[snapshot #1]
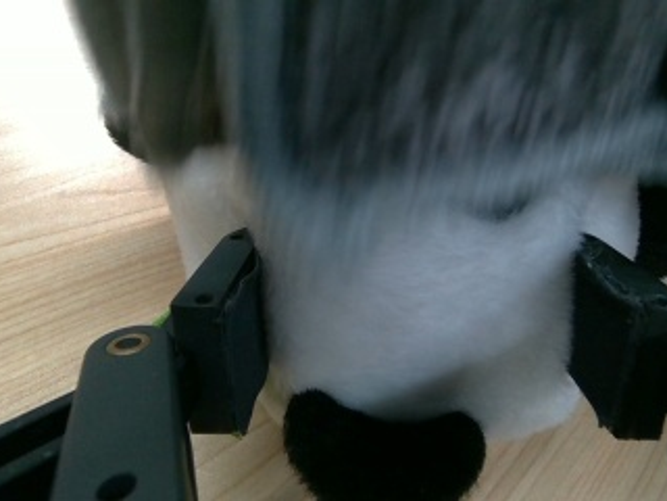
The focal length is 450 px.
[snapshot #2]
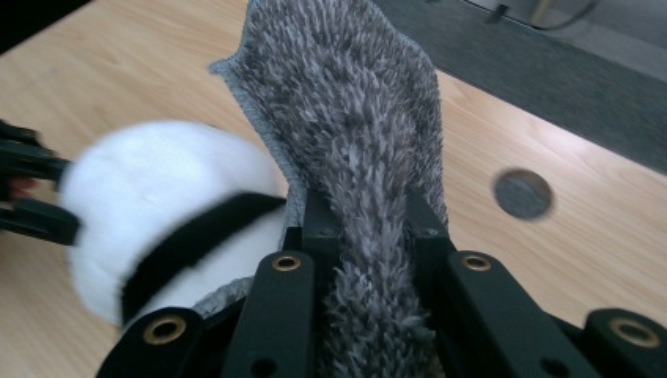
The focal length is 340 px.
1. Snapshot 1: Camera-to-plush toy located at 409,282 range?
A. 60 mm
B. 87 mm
B
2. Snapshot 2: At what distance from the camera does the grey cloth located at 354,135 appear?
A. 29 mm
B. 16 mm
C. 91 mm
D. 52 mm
C
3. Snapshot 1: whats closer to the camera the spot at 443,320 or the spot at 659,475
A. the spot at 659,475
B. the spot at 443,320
B
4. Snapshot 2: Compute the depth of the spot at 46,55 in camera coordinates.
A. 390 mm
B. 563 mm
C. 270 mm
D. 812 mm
A
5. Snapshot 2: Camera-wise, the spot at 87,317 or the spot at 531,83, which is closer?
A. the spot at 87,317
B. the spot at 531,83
A
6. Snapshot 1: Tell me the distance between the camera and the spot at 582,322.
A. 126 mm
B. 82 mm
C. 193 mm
B
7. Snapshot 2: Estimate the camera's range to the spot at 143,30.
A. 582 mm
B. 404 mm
B
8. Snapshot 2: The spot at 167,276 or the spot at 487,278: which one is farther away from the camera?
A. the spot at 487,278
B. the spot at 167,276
B
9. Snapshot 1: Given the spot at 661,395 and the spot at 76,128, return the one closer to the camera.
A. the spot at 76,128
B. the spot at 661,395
B
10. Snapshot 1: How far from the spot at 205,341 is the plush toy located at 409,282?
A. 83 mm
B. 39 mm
B
